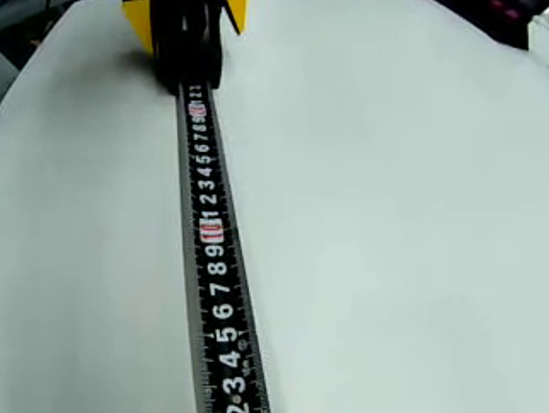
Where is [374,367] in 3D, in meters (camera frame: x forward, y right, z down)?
(0.131, 0.041, 0.063)

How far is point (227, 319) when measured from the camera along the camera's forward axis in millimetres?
138

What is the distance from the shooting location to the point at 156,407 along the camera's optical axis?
118 millimetres

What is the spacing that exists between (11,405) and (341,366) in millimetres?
149

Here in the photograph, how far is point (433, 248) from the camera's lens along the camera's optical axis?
6.56 inches

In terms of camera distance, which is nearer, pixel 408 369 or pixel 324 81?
pixel 408 369

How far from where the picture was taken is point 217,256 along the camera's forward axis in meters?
0.16

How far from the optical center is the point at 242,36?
0.30 m

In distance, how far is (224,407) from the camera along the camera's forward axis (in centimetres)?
11.2

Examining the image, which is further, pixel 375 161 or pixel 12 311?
pixel 375 161

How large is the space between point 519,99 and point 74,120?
37.1 cm

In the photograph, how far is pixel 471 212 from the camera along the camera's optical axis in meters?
0.18

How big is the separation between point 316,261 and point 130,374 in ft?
0.31

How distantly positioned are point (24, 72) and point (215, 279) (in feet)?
1.16

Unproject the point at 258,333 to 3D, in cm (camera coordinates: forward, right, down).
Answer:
(13.9, -0.6, 5.1)

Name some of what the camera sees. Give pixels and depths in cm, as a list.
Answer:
- numbered blade [213,256]: 15.7 cm

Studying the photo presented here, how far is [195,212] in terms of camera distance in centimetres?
17.1

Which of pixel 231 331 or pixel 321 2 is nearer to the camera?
pixel 231 331
